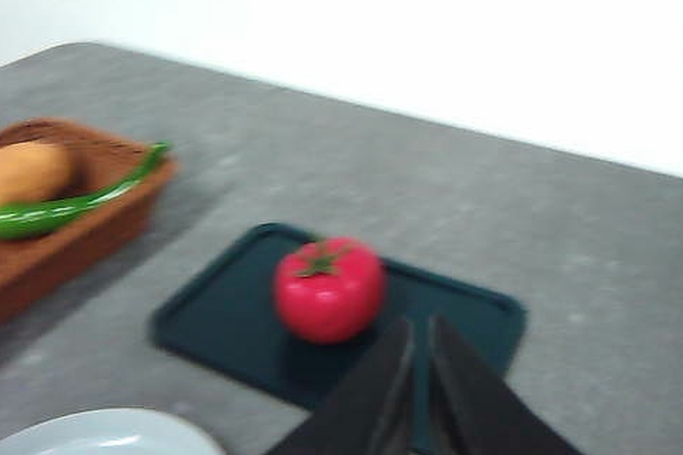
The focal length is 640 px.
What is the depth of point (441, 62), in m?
0.771
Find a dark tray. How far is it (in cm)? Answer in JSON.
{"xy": [221, 321], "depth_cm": 50.6}
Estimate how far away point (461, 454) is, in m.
0.084
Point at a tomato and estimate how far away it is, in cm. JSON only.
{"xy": [328, 284], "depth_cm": 45.7}
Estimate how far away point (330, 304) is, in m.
0.452
